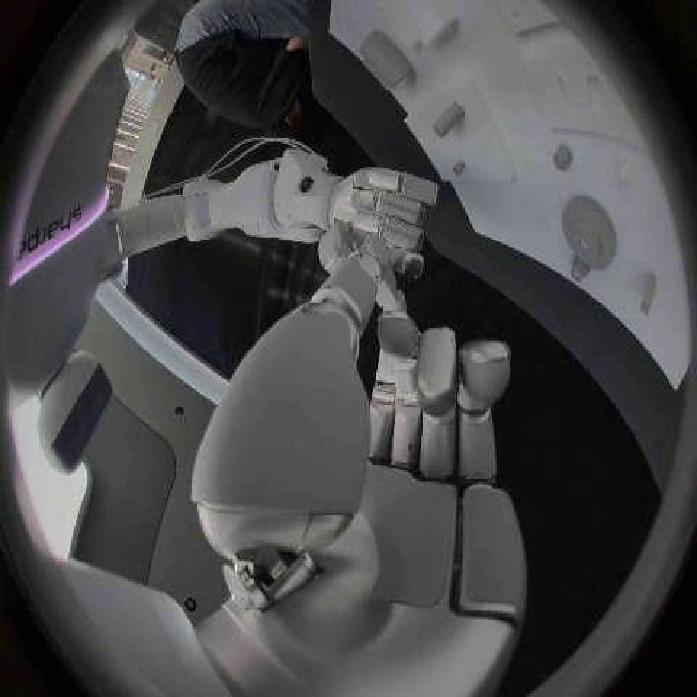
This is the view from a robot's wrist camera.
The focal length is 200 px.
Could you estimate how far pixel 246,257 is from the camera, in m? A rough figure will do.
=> around 1.28 m
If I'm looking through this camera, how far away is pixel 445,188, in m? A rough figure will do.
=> around 0.32 m
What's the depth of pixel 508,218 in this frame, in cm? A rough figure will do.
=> around 21 cm
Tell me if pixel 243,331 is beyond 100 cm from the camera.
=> yes
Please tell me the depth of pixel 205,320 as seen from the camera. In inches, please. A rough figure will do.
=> around 58 in
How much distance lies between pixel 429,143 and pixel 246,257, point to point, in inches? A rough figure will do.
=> around 56 in
